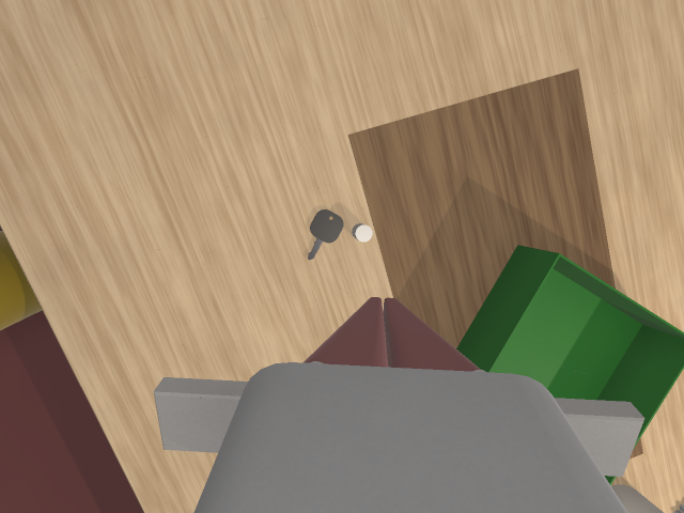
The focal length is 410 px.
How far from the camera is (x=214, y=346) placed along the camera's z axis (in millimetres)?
377

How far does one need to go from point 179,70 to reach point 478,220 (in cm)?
30.2

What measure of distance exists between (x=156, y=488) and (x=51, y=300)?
0.661ft

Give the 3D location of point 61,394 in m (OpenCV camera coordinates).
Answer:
(-0.323, 0.159, 0.466)

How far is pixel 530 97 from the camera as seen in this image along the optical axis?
390 millimetres

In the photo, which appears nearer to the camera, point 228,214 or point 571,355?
point 228,214

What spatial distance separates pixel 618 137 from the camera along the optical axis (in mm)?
411

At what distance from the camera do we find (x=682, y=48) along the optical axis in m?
0.408

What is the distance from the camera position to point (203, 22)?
1.102ft

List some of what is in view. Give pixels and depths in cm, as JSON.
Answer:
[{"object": "key", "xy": [325, 229], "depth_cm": 37.4}, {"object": "bin", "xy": [574, 335], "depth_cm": 43.2}, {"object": "cap", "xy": [361, 232], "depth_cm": 36.4}]

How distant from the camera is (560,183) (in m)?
0.408

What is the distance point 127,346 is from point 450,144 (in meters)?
0.350

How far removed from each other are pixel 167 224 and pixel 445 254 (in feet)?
0.851

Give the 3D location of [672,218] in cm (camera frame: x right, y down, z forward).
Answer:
(35.5, -4.1, 43.5)

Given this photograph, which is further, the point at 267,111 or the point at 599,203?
the point at 599,203

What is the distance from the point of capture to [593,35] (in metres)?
0.391

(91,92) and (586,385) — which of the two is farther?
(586,385)

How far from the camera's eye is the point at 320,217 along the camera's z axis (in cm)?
37.1
